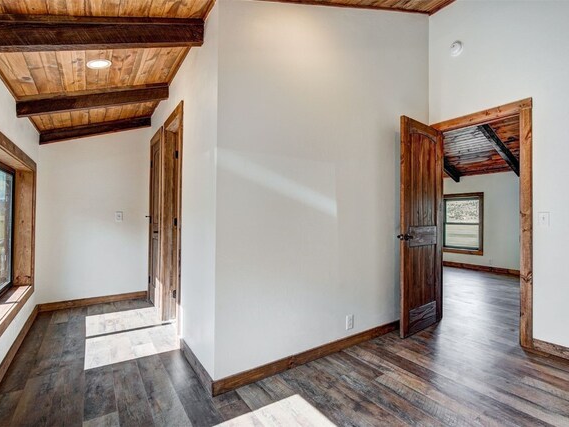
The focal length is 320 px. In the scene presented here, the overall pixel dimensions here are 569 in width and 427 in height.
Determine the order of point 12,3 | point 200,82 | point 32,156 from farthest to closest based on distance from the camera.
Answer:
point 32,156, point 200,82, point 12,3

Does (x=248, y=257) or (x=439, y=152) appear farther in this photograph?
(x=439, y=152)

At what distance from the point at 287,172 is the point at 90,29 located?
5.20ft

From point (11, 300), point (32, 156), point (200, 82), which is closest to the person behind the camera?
point (200, 82)

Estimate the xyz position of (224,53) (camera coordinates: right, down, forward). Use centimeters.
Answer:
(-42, -111, 228)

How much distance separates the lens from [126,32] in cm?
224

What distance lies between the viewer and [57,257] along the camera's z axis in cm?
430

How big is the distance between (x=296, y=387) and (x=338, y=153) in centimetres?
189

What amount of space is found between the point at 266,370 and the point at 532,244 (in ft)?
8.47

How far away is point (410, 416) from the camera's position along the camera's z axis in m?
1.93

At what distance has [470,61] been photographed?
11.1 feet

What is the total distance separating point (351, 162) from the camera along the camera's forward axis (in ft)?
9.69

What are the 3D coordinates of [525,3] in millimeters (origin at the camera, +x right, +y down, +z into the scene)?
(2243, -1954, 2933)

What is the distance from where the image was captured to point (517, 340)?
304 cm

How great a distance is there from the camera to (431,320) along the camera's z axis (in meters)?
3.49

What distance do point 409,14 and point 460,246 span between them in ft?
19.9

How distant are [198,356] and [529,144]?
11.2 ft

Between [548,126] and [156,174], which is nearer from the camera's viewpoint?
[548,126]

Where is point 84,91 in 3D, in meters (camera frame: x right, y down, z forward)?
(-1.91, -1.17, 3.19)

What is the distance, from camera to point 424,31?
372cm

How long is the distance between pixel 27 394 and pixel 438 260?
12.6 ft

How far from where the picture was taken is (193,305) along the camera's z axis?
8.88 ft

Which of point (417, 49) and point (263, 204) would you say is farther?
point (417, 49)
